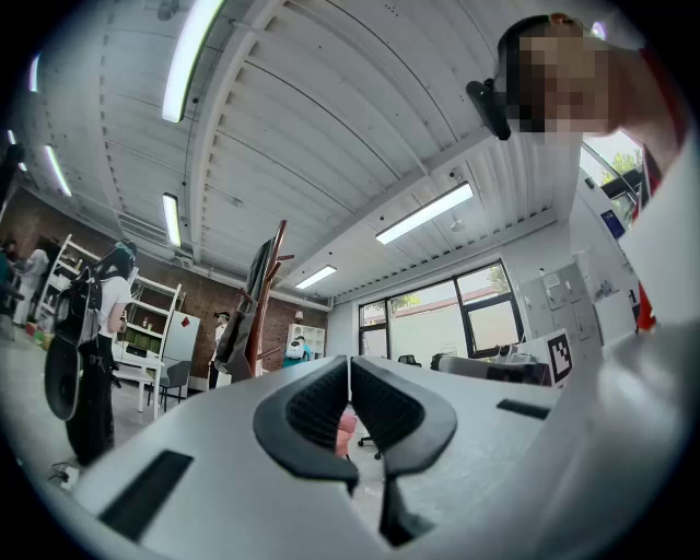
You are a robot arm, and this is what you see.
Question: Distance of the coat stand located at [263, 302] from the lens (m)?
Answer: 0.5 m

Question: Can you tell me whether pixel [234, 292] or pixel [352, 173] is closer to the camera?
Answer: Pixel [352, 173]

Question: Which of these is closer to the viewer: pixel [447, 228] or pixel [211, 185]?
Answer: Pixel [211, 185]

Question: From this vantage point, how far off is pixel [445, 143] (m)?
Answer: 1.2 m

